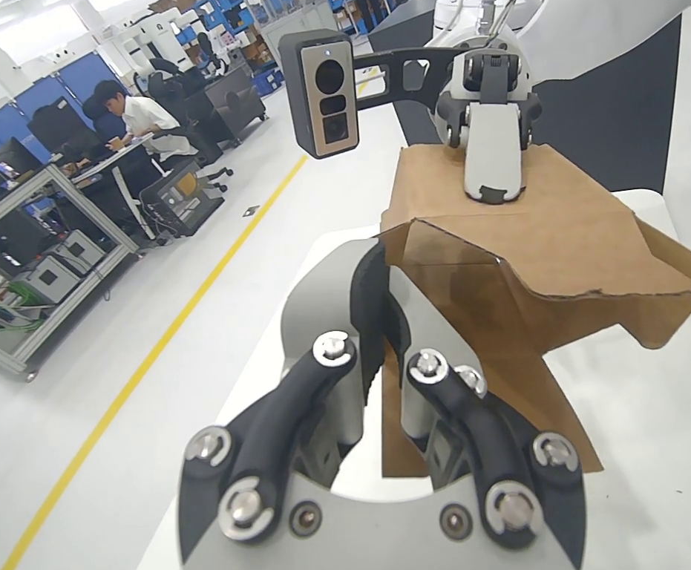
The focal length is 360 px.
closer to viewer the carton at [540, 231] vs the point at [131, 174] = the carton at [540, 231]
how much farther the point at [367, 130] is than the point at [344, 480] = 2.48 meters
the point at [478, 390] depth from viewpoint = 0.08 meters
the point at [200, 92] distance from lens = 3.74 meters
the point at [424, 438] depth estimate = 0.09 meters
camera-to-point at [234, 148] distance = 4.24 meters
